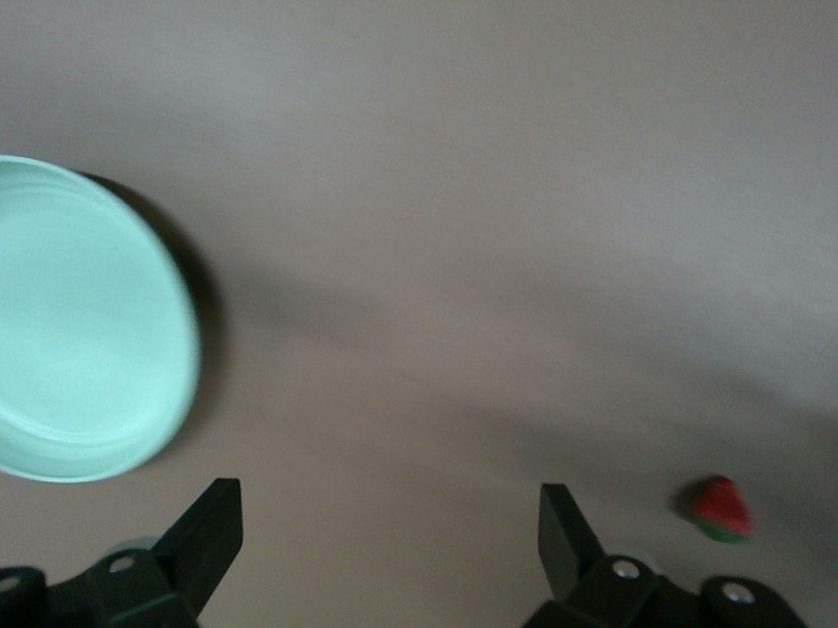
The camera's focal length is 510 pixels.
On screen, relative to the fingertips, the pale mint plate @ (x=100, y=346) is higher.
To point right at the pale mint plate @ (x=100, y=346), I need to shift 0.193 meters left and 0.032 meters up.
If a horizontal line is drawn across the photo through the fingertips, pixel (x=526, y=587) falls below it.
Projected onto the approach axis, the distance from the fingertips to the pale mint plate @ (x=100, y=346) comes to 0.156 meters.
